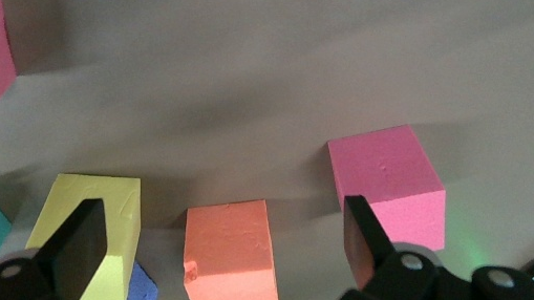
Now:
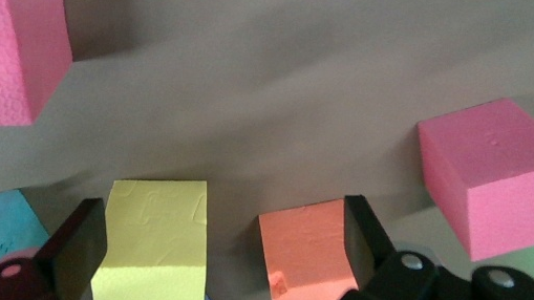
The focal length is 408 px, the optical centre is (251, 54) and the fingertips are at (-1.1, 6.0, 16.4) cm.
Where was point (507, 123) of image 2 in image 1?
[399, 149]
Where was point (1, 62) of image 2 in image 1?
out of view
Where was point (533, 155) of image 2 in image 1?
[409, 183]
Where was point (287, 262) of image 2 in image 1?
[202, 253]
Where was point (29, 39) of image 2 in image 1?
out of view
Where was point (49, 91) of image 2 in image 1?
out of view
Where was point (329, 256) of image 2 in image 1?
[239, 251]
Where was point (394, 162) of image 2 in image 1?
[308, 172]
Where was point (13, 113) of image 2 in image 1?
out of view
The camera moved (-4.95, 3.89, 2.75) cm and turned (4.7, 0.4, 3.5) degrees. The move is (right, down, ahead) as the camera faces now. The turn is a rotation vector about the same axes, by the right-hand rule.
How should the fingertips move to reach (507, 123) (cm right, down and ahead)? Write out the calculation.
Match in image 1: (399, 149)
Lens distortion: small
Corrected for the turn = (399, 149) rotated by (-4.7, -0.4, -3.5) degrees = (406, 175)
Disparity in x = 406 - 507 = -101 px
Pixels from centre = 406 - 251 = 155 px
Depth = (focal length * move right - pixels from centre * move ahead) / disparity = (408 * (-4.95) - 155 * 2.75) / (-101) = (-2019.6 - 426.25) / (-101) = -2445.85 / (-101) = 24.2 cm
Right of the camera ≈ 15.3 cm
Down from the camera ≈ 4.2 cm
From the fingertips = (right, down, depth) - fingertips = (15.3, 4.2, 24.2) - (-1.1, 6.0, 16.4) = (16.4, -1.8, 7.8) cm
Would closing now pinch that exact spot? no
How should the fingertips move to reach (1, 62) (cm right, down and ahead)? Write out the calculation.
Match in image 1: out of view, so can't triangulate
Depth by eye ≈ 15.8 cm
Right of the camera = (x - centre x) * depth / focal length = (1 - 251) * 15.8 / 408 = -9.7 cm
Down from the camera = (y - centre y) * depth / focal length = (62 - 54) * 15.8 / 408 = 0.3 cm
From the fingertips = (right, down, depth) - fingertips = (-9.7, 0.3, 15.8) - (-1.1, 6.0, 16.4) = (-8.6, -5.7, -0.6) cm
Would closing now pinch that exact spot? no
